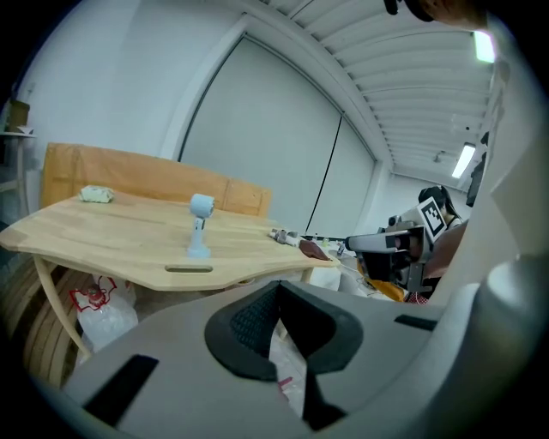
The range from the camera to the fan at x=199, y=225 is 33.4 cm.
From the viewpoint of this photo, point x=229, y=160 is 113.3 cm away.
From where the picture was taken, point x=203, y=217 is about 33.1 cm away.
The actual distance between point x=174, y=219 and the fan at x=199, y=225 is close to 30.8 cm.
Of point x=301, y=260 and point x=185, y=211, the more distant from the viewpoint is point x=185, y=211.
